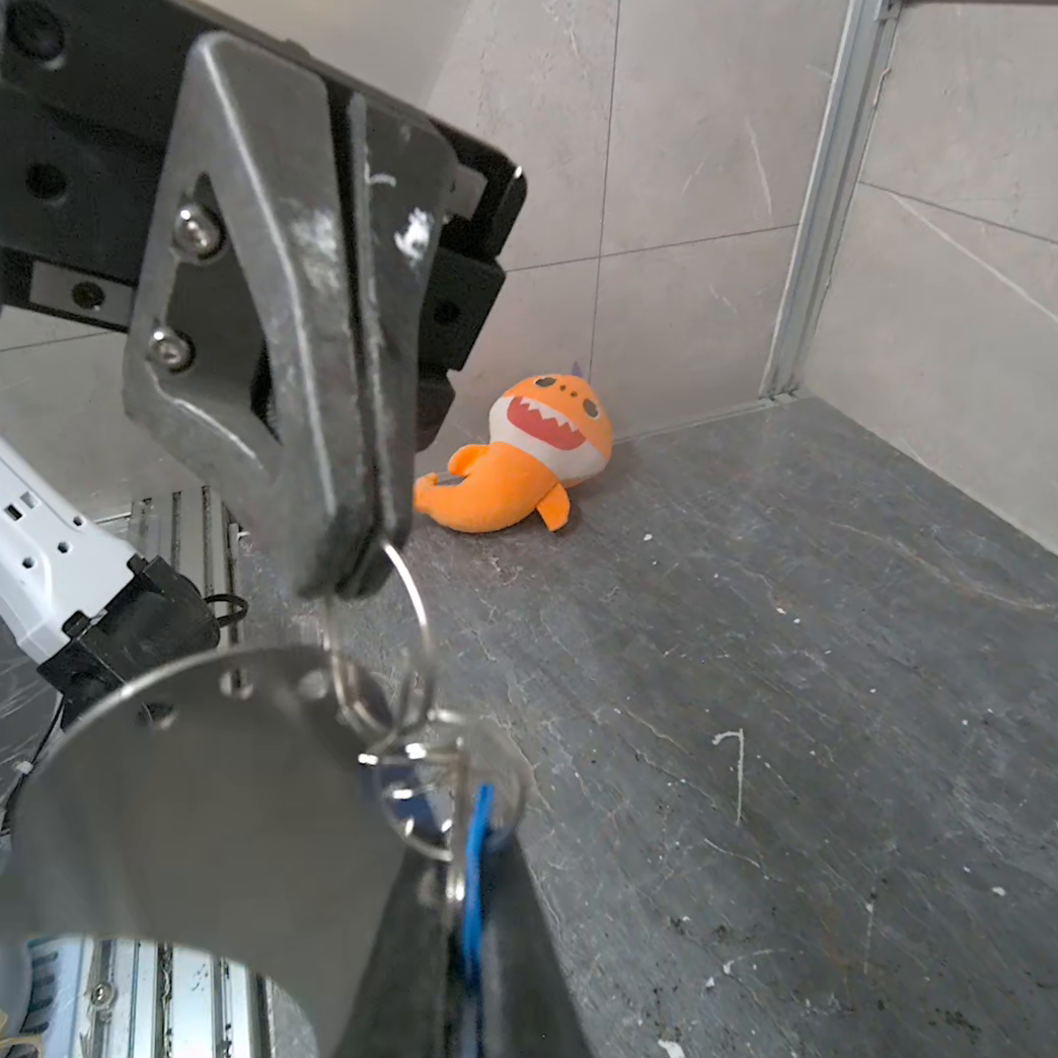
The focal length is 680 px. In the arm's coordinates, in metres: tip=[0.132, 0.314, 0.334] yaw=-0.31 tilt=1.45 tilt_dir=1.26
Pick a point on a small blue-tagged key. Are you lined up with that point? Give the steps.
Small blue-tagged key: at (477, 840)
Where the gripper would land if it went straight down: (460, 859)
Error right in the image: about 0.002 m
Error up in the image: about -0.004 m
Image right, in the arm's axes = (cos(yaw), sin(yaw)) = (cos(-0.31), sin(-0.31)) = (0.952, -0.305)
Image up, in the arm's axes = (-sin(yaw), cos(yaw)) = (0.305, 0.952)
Move = error right * image right + error up * image up = 0.002 * (0.952, -0.305) + (-0.004) * (0.305, 0.952) = (0.001, -0.004) m
Goal = tip + move = (0.132, 0.314) + (0.001, -0.004) = (0.133, 0.310) m
Length of the move = sqrt(0.001^2 + (-0.004)^2) = 0.004 m
Lined up (within 0.02 m)? 0.004 < 0.02, so yes
